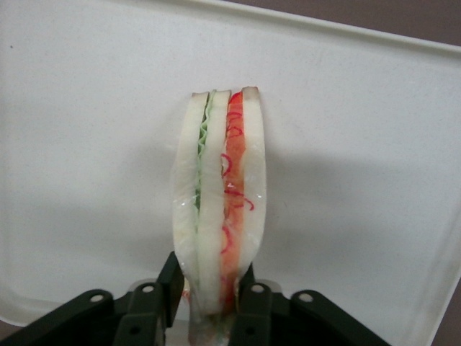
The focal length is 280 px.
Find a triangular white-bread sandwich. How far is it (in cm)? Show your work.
Pixel: (220, 165)
Endpoints: (173, 201), (265, 201)
Span in the image = 265 - 173 = 92 px
True span ~ 4.5 cm
Depth = focal length * true span / span in the image = 280 * 4.5 / 92 = 13.7 cm
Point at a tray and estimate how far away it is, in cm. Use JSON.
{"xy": [99, 76], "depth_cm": 19.3}
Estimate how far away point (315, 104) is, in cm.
19.8
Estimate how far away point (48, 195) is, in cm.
21.5
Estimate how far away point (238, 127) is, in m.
0.158
